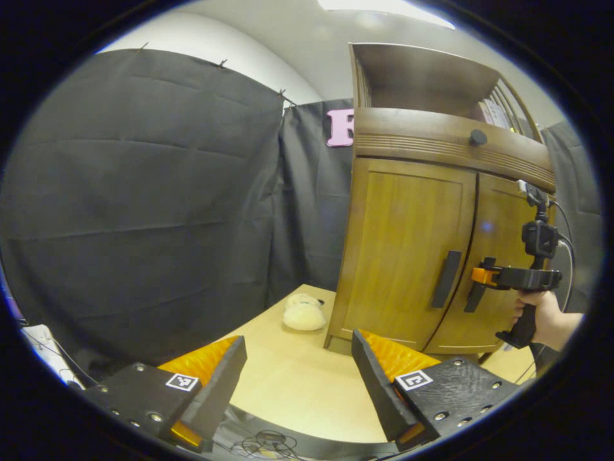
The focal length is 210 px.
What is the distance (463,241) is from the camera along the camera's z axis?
336 millimetres

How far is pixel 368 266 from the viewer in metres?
0.415

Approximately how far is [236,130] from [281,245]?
0.922 meters

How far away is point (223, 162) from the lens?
1026 millimetres

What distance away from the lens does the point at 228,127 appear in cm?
99.2

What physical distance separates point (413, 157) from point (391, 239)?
197 millimetres

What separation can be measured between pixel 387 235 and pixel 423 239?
78 millimetres

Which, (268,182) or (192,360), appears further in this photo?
(268,182)

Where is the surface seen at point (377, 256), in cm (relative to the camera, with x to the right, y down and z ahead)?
(14.6, 6.0, 40.5)

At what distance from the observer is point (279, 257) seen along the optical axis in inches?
56.95

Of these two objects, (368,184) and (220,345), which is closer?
(220,345)

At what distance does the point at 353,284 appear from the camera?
1.420ft

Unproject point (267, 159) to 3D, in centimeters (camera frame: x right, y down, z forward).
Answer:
(-26.6, -54.9, 130.0)

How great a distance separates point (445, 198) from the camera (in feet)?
1.111

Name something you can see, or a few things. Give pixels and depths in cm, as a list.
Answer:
- shoe cabinet (414, 192): 36.1 cm

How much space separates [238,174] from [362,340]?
3.918 ft

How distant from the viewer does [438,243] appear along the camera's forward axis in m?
0.357
